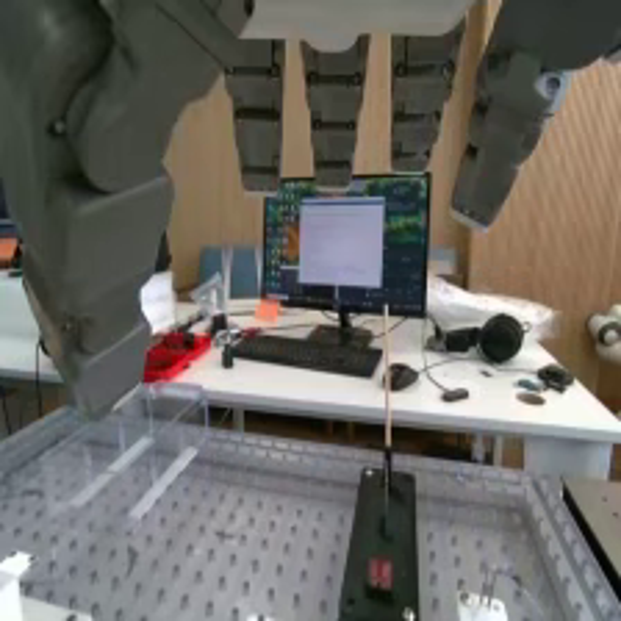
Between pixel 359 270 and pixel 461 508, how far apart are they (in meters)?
0.781

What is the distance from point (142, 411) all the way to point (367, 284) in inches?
29.60

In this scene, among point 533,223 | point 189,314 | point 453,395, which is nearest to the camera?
point 453,395

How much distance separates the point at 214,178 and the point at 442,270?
5.975 ft

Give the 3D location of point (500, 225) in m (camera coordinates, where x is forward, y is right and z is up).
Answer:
(2.485, 1.224, 0.413)

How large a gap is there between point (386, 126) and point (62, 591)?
278.6 centimetres

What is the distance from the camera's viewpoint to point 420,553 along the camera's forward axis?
38.7cm

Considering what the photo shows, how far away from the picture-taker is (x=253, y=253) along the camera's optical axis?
289.2 cm

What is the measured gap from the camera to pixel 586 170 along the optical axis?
237.2cm

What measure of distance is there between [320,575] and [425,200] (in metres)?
0.912

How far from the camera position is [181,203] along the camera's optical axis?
310.7 cm

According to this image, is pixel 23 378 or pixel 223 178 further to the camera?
pixel 223 178

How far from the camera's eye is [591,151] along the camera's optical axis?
235.5 centimetres

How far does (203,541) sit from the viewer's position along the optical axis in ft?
1.318

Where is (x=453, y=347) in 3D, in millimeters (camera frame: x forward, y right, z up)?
(1121, 411, -86)

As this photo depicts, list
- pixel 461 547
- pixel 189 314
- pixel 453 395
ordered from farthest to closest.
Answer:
pixel 189 314
pixel 453 395
pixel 461 547

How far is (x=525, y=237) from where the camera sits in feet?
8.092

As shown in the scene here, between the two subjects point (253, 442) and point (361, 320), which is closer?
point (253, 442)

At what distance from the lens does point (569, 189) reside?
2.397m

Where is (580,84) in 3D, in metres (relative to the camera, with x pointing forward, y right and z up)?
(2.326, 1.646, 1.046)

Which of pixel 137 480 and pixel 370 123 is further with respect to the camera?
pixel 370 123

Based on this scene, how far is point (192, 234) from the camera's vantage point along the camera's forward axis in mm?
3114

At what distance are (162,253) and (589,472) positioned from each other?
1.411 m
